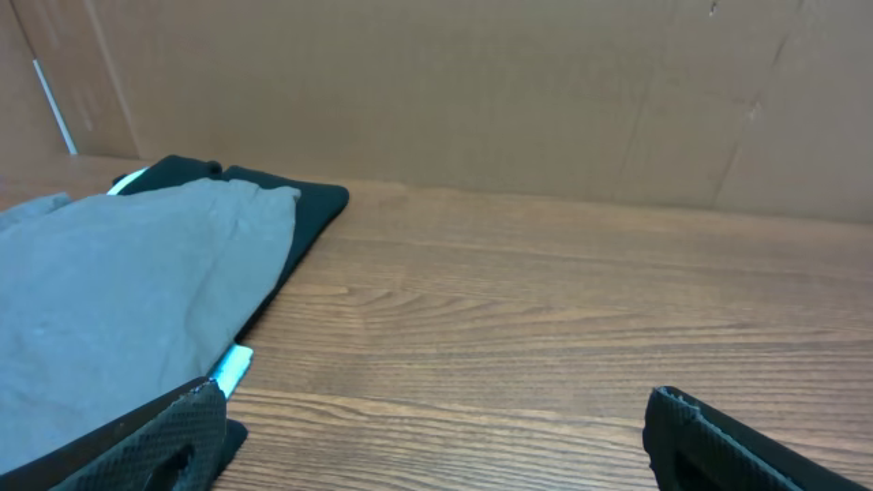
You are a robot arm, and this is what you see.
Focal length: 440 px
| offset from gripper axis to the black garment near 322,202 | 132 mm left; 104 mm down |
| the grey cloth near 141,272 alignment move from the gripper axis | 210 mm left; 81 mm down |
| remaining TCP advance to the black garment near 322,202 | 404 mm |
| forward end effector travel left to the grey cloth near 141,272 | 200 mm |
